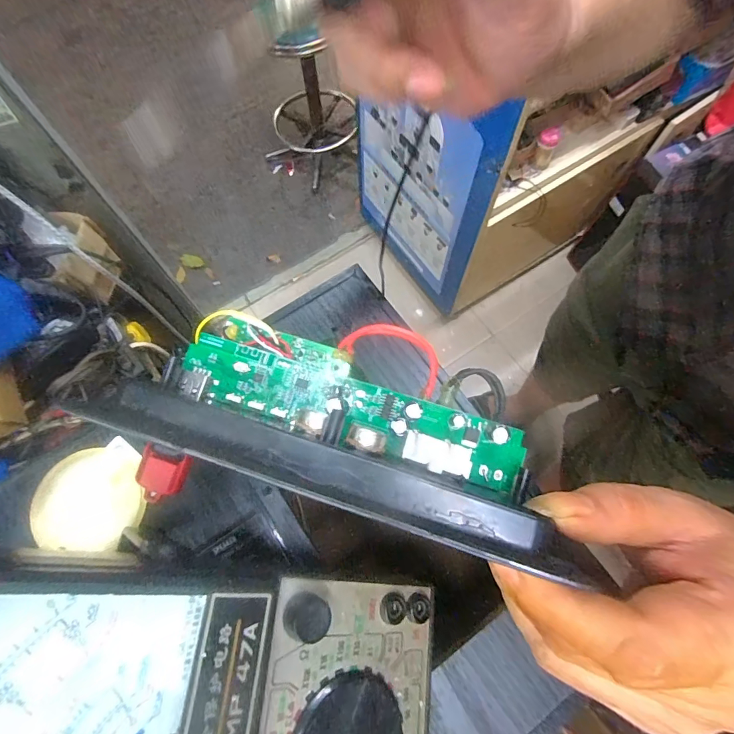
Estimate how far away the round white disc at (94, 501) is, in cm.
22.2
